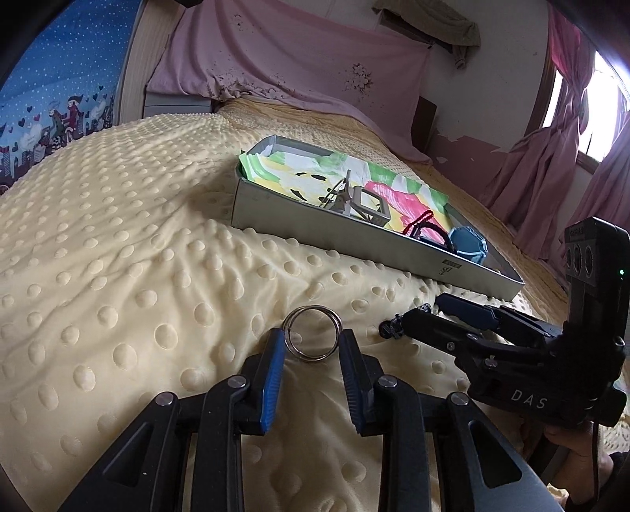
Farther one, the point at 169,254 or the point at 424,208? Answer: the point at 424,208
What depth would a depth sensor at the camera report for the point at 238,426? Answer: about 2.5 inches
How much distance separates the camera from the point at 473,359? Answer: about 3.7 inches
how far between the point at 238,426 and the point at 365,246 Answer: about 5.7 inches
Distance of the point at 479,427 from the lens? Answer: about 2.0 inches
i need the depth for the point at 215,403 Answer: about 2.6 inches
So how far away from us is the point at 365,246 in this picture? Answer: about 6.9 inches
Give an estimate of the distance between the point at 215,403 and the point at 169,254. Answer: about 3.5 inches
